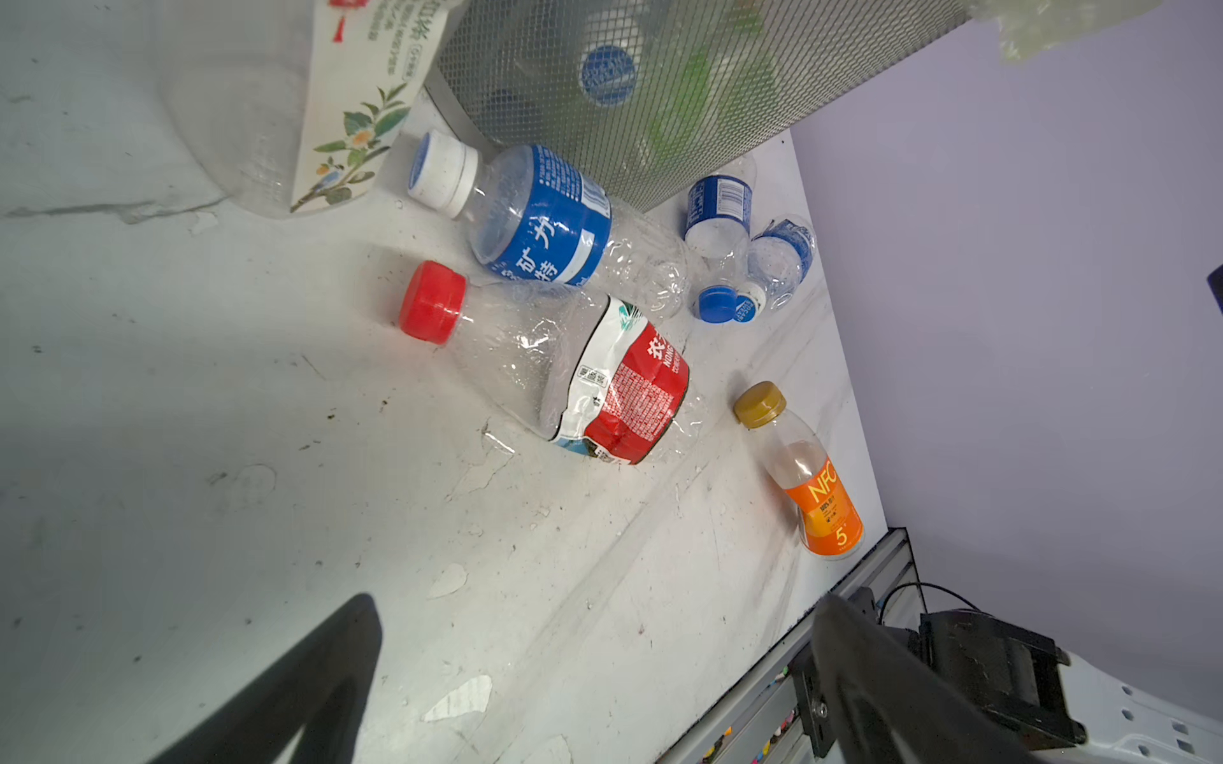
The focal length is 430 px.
**If a tool must reach the blue-labelled bottle at pixel column 541, row 218 from the side not facing the orange-labelled bottle at pixel column 787, row 449, is that left or right, from the camera's view?**
left

**To increase the gap between the orange-labelled bottle at pixel column 787, row 449 and the blue-labelled bottle at pixel column 541, row 218 by moving only the orange-labelled bottle at pixel column 787, row 449, do I sweep it left or right in the image?**
right

**Picture a shutter sliding up over the image from the bottom. Which gets covered first: the orange-labelled bottle at pixel column 787, row 449 or the blue-labelled bottle at pixel column 541, row 218?**
the orange-labelled bottle

